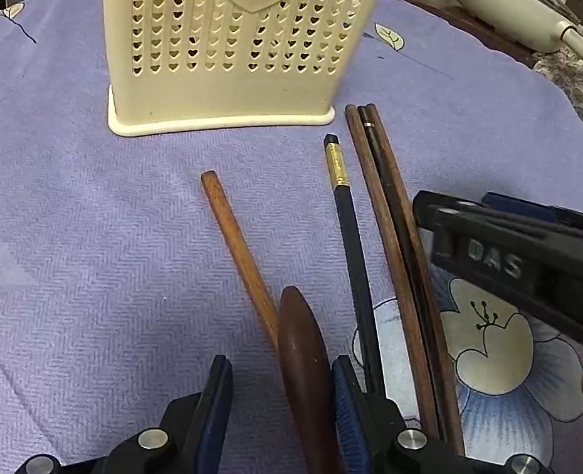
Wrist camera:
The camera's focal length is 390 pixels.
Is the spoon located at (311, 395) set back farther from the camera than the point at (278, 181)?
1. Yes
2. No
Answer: 2.
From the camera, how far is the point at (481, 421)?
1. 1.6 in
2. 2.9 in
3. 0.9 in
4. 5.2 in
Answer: 4.
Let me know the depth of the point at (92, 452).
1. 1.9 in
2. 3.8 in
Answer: 2.
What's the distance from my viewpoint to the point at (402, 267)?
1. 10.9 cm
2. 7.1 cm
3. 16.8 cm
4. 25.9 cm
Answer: 3.
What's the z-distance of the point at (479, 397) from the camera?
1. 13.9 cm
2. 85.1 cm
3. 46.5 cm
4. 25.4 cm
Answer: 1.
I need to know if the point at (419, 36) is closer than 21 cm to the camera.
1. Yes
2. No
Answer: 2.
